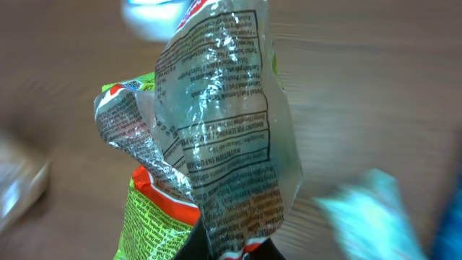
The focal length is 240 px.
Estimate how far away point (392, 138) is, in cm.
28.5
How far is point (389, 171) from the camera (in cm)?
28.0
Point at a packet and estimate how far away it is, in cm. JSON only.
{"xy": [364, 211], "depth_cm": 27.9}
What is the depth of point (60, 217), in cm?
40.1
